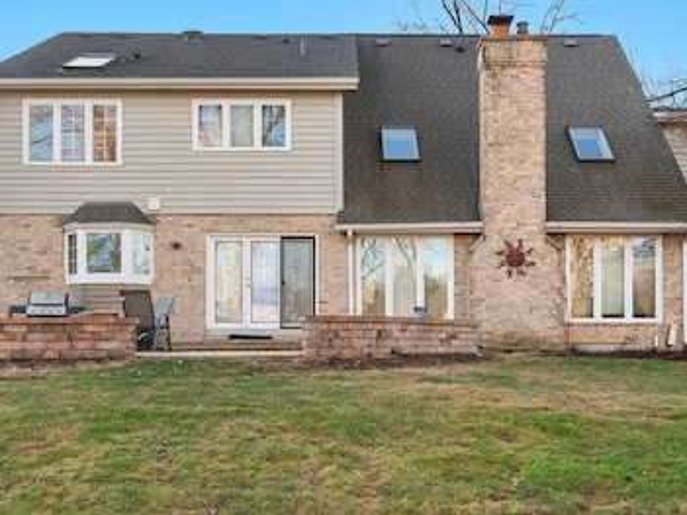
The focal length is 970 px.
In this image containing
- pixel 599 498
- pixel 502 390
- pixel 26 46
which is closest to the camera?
pixel 599 498

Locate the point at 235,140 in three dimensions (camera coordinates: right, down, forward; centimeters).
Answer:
(-193, -211, 1748)

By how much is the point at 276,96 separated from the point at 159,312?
4359mm

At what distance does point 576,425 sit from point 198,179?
10.5 m

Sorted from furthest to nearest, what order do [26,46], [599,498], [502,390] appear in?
[26,46]
[502,390]
[599,498]

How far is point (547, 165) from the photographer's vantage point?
17.9 metres

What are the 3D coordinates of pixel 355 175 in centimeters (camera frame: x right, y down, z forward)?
(22, -152, 1784)

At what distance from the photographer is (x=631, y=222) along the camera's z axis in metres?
16.5

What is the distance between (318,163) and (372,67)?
396 centimetres

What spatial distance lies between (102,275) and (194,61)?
172 inches

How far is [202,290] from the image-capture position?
17181 millimetres

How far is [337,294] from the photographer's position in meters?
17.1

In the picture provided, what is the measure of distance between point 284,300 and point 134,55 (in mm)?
5581

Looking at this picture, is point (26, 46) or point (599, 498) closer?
point (599, 498)

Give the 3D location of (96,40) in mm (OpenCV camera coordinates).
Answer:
(-5020, -4429, 19813)

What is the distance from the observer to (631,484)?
6.89 metres

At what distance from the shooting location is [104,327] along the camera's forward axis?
11672 mm

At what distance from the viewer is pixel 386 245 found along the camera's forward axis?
1715cm

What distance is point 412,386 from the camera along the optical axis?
9910 millimetres

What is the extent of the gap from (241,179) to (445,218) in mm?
3680

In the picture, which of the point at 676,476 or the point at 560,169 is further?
the point at 560,169

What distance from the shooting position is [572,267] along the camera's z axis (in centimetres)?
1684
